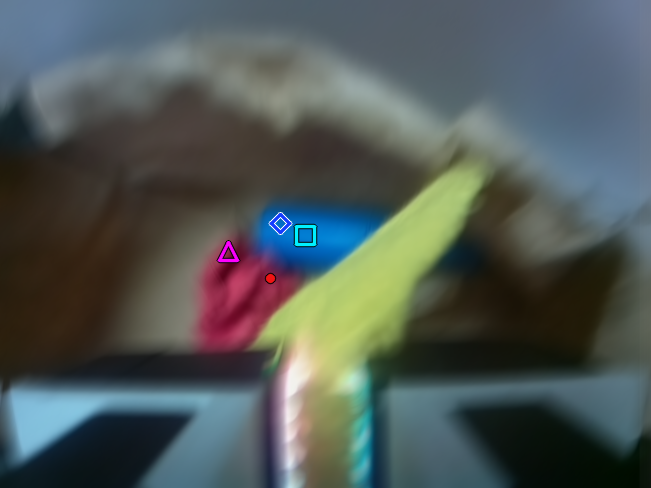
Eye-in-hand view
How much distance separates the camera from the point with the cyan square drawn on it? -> Looks like 0.167 meters.
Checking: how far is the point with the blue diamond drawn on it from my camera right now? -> Depth: 0.170 meters.
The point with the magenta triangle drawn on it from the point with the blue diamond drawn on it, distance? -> About 0.029 meters apart.
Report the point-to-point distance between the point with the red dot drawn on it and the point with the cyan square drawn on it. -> Approximately 0.028 meters.
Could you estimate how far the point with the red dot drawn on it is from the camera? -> Roughly 0.170 meters from the viewpoint.
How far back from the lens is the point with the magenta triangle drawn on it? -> Depth: 0.166 meters.
